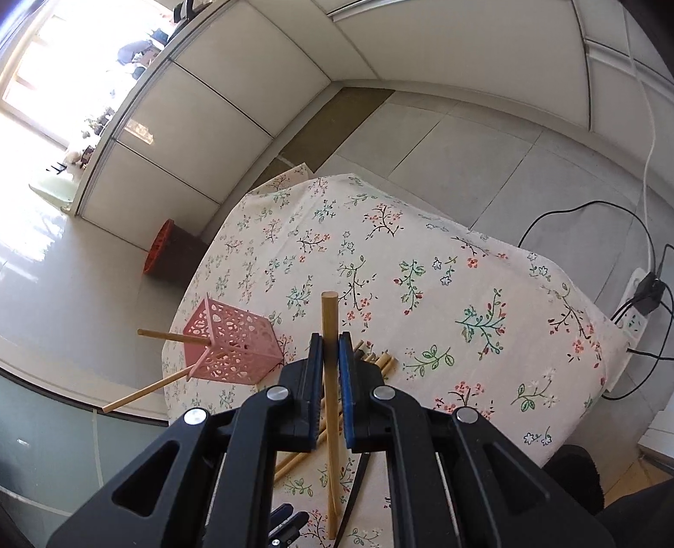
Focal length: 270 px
Q1. Which has the larger depth value, pixel <417, 177> or pixel <531, 171>?
A1. Pixel <417, 177> is the farther one.

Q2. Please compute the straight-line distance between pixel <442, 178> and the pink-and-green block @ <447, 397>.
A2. I can't find the pink-and-green block in this picture.

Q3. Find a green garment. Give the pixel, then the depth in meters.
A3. I can't tell, because I don't see any green garment.

Q4. Locate a wooden chopstick with one point.
A4. <330, 406>

